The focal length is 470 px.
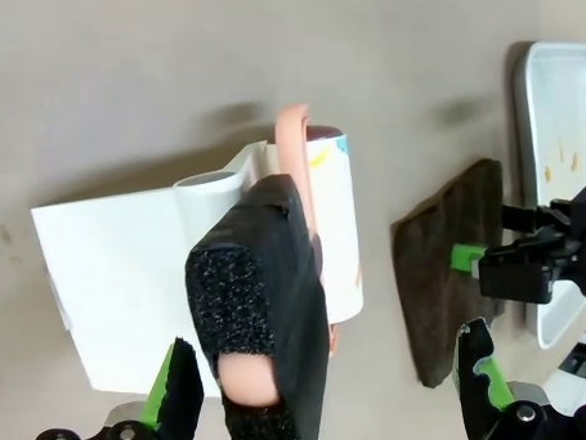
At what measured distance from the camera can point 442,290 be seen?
14.65 inches

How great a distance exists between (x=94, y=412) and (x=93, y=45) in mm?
199

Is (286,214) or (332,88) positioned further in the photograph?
(332,88)

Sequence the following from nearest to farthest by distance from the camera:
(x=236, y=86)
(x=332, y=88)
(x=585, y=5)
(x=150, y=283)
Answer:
(x=150, y=283)
(x=236, y=86)
(x=332, y=88)
(x=585, y=5)

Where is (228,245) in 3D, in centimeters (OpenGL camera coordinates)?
(-1.5, -0.6, -10.8)

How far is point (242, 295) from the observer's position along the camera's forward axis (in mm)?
110

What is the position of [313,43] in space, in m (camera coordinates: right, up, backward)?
(0.014, 0.114, -0.287)

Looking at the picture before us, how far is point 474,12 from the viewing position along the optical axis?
38.6cm

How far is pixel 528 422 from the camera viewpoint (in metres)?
0.085

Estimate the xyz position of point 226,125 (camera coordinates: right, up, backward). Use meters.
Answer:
(-0.038, 0.053, -0.259)

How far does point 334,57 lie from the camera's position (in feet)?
0.974

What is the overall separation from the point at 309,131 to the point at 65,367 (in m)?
0.183

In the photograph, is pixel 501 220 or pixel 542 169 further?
pixel 542 169

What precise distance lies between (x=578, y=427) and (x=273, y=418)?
7.6cm

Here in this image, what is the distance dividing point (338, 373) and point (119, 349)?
17.6cm

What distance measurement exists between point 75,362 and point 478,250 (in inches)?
12.05

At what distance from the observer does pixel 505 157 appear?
1.429ft

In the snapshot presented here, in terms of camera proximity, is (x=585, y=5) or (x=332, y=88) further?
(x=585, y=5)

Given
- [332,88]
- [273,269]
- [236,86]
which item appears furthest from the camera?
[332,88]

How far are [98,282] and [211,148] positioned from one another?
0.098 meters

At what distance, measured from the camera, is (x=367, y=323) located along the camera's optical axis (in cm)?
34.5

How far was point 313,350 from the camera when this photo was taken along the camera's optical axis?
156mm

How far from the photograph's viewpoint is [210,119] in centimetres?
25.3
